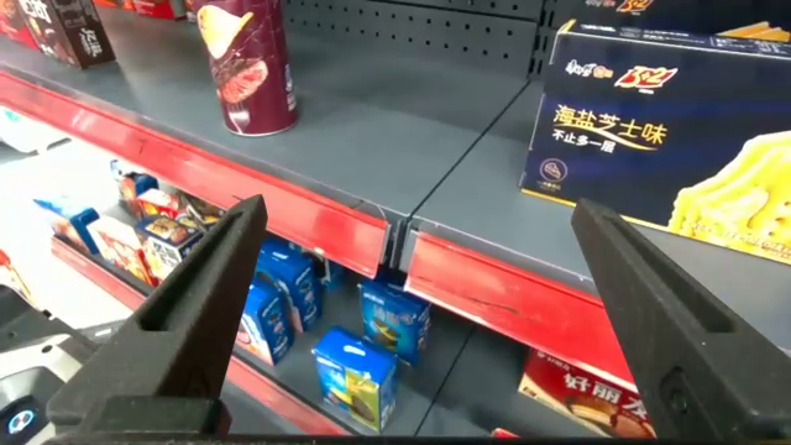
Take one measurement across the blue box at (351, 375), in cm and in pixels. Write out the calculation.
Real size ≈ 12.2 cm
Opposite edges: (315, 357), (395, 397)
Apparent size = √((395 − 315)² + (397 − 357)²) = 89 px
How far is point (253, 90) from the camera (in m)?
0.33
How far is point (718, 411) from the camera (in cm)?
6.7
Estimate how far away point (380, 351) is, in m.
0.53
